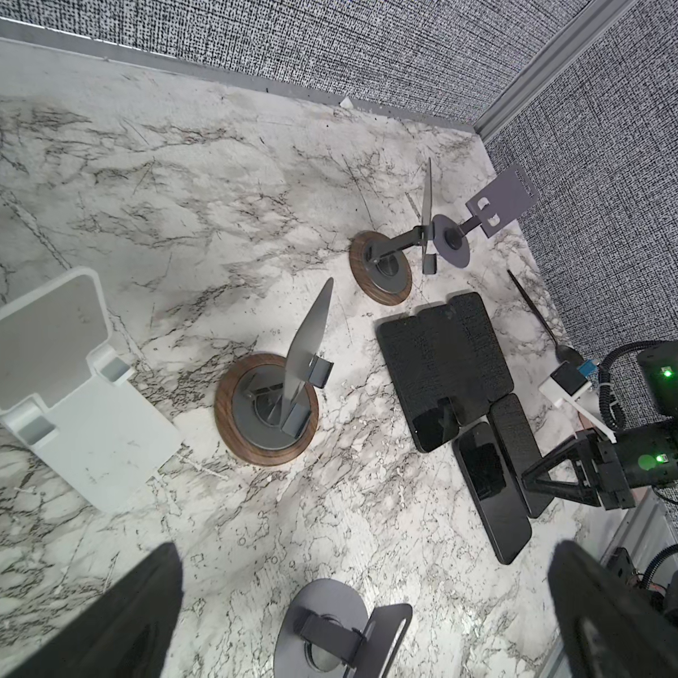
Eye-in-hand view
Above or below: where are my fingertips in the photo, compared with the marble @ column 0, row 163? below
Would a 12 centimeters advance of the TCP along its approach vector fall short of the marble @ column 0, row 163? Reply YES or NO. YES
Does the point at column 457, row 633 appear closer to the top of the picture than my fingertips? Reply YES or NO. NO
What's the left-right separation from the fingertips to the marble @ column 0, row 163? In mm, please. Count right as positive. -266
